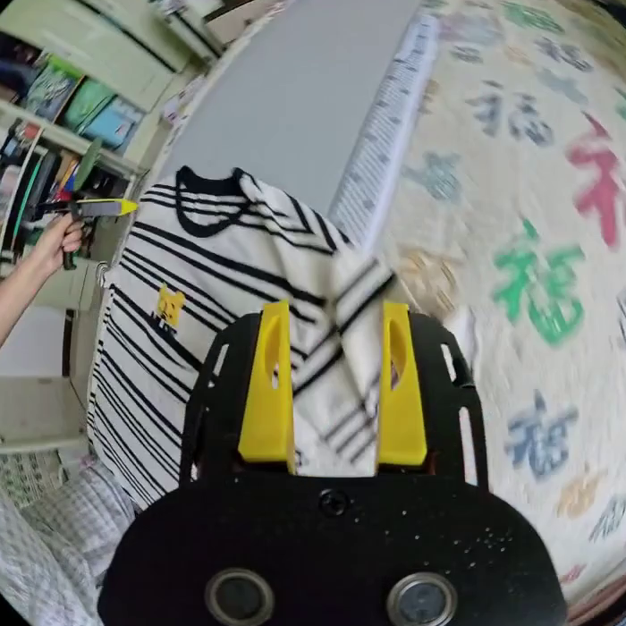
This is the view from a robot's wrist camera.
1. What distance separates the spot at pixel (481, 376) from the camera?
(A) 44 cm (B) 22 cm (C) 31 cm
B
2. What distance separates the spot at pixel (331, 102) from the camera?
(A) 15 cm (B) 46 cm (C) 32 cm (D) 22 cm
C
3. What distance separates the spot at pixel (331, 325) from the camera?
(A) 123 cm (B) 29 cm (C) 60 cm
B
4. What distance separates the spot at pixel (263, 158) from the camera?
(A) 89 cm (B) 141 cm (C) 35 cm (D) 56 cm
C
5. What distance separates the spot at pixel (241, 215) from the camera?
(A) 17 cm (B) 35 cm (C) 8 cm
B
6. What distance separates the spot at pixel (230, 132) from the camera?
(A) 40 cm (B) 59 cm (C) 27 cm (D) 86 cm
A
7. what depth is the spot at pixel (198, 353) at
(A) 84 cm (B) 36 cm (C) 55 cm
B
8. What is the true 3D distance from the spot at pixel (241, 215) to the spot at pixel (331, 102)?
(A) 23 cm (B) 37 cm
A
